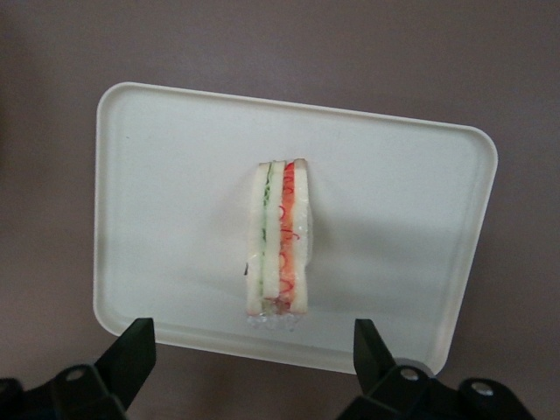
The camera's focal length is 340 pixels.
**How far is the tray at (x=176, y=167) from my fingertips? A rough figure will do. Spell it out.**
Twenty-two centimetres.

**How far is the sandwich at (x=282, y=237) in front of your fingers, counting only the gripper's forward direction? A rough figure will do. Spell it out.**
Thirteen centimetres.

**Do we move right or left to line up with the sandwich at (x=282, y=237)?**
Right.

